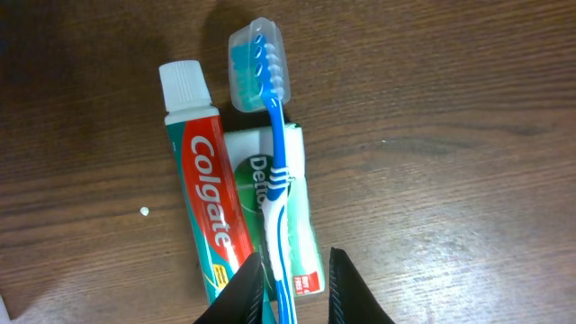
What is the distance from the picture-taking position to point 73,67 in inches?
6.14

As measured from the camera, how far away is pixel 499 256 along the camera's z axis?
0.173 m

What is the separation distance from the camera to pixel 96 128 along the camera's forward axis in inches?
6.30

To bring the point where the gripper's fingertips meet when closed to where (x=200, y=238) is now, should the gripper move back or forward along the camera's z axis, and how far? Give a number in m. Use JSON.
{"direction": "forward", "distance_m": 0.025}

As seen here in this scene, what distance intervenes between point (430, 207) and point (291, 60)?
0.115 metres

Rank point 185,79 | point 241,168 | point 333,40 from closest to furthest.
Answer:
point 185,79
point 241,168
point 333,40

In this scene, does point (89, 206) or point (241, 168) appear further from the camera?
point (89, 206)

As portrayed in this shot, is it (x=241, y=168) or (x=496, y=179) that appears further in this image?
(x=496, y=179)

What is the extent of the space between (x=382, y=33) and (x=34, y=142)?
0.657 feet

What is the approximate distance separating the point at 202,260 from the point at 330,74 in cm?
11.3

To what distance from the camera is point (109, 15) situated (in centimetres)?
15.3

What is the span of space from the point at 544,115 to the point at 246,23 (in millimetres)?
172

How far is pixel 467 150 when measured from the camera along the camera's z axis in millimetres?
164

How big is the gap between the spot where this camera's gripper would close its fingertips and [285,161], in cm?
4.6

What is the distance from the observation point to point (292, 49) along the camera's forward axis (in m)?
0.156

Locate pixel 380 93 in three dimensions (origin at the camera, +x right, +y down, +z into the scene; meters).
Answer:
(0.052, -0.037, 0.159)

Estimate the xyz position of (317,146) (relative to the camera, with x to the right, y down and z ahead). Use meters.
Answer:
(0.018, -0.008, 0.163)

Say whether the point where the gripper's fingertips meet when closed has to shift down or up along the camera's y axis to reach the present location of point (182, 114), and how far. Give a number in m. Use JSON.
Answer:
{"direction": "up", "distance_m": 0.053}

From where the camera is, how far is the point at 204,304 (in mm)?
174

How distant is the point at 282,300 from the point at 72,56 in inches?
6.53

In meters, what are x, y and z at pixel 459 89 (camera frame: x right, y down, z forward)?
(0.096, -0.039, 0.159)

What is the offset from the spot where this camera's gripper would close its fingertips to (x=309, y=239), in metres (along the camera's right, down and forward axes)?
(0.012, 0.003, 0.047)

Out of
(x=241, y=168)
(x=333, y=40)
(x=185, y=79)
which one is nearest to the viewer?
(x=185, y=79)

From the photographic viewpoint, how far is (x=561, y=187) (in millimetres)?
167

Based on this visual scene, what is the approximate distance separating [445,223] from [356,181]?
59mm

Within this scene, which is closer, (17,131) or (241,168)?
(241,168)

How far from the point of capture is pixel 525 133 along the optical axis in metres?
0.163
